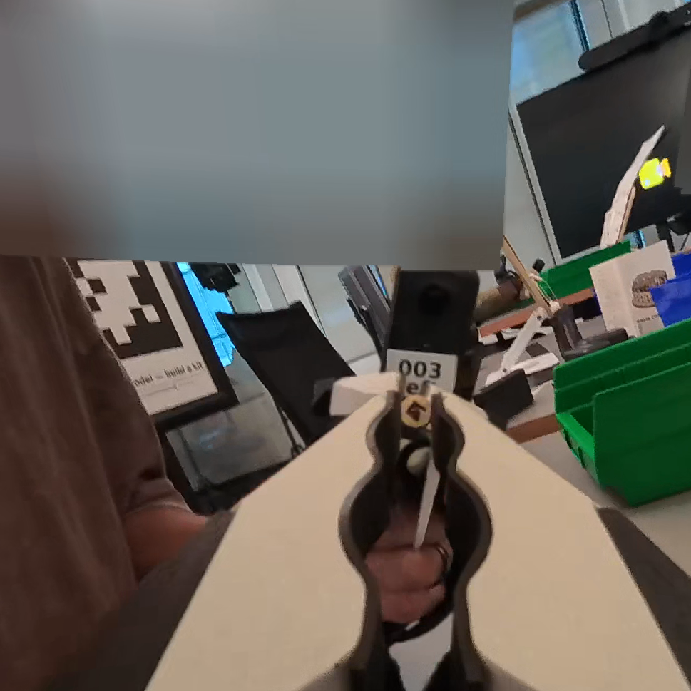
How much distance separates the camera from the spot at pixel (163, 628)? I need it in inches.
2.9 in
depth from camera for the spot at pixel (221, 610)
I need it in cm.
7.5 cm
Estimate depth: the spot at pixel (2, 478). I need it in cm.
27.1 cm
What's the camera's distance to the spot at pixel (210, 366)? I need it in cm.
80.5 cm
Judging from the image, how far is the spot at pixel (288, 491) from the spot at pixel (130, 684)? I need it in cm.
3.9 cm
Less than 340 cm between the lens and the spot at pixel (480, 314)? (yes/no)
yes
